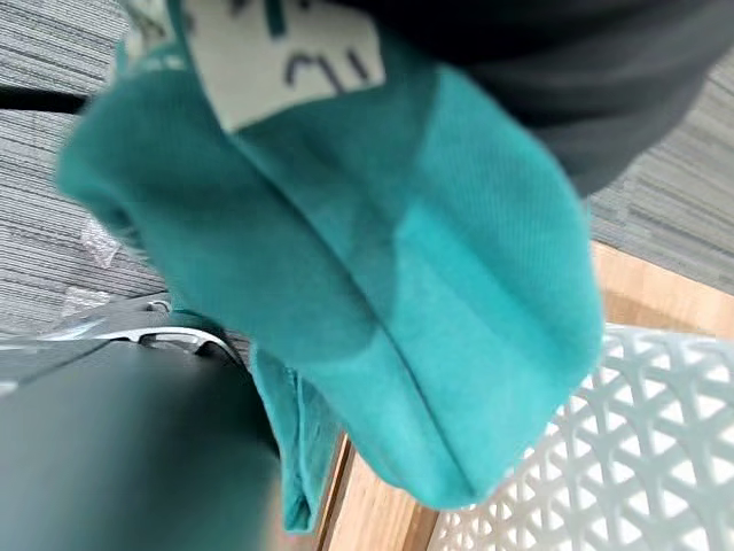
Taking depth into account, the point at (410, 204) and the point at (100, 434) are 0.150 m apart.
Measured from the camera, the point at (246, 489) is 0.129 m away.
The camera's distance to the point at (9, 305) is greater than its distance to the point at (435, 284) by 0.538 m.
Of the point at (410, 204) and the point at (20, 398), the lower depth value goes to the point at (410, 204).
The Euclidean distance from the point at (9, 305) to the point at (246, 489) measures 0.762 m.
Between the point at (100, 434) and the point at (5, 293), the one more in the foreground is the point at (100, 434).
